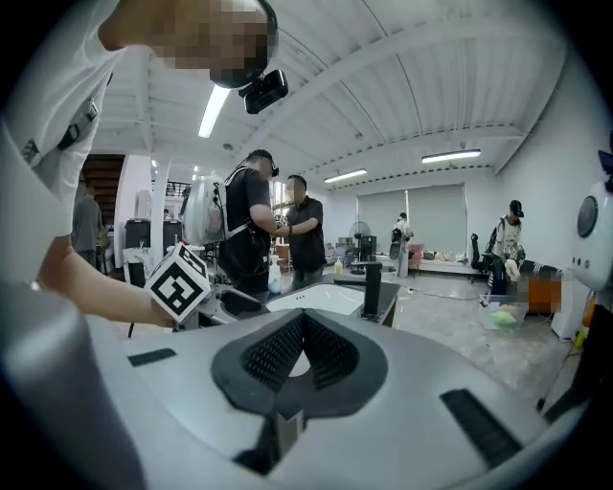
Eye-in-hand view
distance the spot at <387, 193> to the spot at <223, 231> (meters): 4.77
Euclidean the spot at <347, 281>–the spot at <276, 144> (meters): 3.05
the spot at <417, 156> minus the spot at <347, 281> depth (meters): 2.10
spatial distance the spot at <417, 156> to the spot at <414, 205> (meters): 1.56
the spot at <414, 205> to the spot at <223, 231> depth separation (meters): 2.85
the spot at <348, 142> observed depth (meters): 2.45
